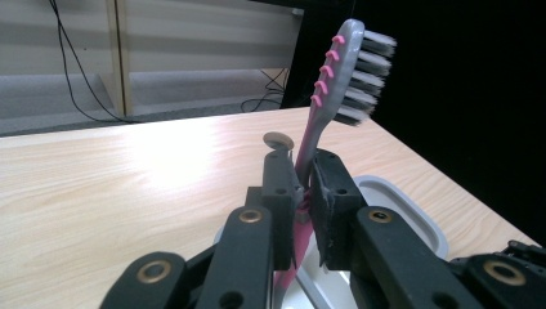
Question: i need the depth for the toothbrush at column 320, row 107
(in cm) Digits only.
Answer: 8.8

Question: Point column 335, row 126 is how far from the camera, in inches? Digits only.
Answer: 20.2

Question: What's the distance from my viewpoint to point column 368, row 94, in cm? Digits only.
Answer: 8.7

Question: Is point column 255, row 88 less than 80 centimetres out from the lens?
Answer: no

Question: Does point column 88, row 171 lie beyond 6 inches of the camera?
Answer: yes

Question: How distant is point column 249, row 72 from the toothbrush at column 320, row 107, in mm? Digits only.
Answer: 2029

